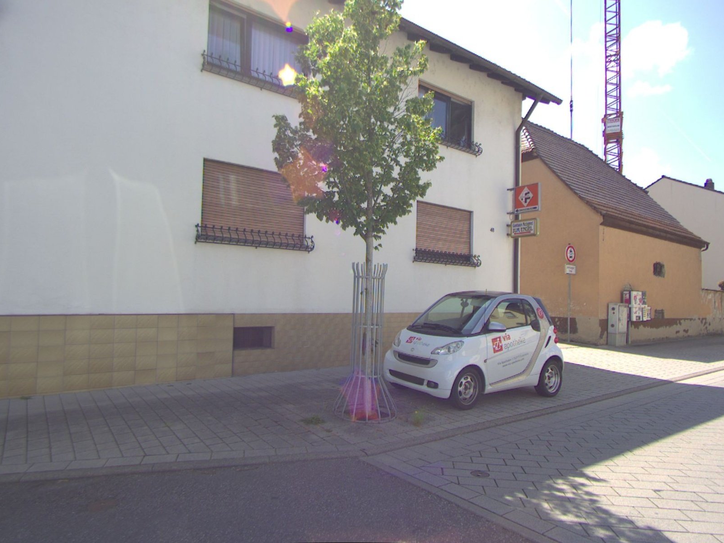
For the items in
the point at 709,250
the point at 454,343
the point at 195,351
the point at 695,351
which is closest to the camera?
the point at 454,343

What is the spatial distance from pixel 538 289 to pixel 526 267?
947 mm

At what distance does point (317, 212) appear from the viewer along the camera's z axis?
5675 mm

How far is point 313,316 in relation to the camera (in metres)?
8.54

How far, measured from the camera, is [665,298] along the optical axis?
1904 cm

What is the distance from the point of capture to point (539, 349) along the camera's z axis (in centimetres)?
696

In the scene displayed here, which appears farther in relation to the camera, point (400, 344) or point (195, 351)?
point (195, 351)

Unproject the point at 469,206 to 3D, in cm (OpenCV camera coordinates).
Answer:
(273, -160, 1142)

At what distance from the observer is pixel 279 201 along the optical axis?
8313mm

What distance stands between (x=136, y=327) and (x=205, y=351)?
1.12 metres

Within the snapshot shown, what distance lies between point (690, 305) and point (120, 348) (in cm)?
2351

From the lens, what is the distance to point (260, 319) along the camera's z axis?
311 inches

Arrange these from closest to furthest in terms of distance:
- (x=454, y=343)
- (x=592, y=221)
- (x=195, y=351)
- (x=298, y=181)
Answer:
(x=298, y=181) → (x=454, y=343) → (x=195, y=351) → (x=592, y=221)

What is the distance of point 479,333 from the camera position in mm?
6207

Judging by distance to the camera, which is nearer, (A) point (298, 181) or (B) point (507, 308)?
(A) point (298, 181)

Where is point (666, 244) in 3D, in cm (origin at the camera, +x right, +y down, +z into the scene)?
(1288, -110, 1926)

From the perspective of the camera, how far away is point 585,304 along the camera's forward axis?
15.5m

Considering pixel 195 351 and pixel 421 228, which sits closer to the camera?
pixel 195 351

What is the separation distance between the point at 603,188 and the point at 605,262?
174 inches

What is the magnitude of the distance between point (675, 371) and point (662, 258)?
1115 cm

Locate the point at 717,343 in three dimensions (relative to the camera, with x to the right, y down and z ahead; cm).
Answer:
(1252, 244, 1606)

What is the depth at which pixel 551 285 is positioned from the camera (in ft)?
54.3

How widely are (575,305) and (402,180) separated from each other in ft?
39.6
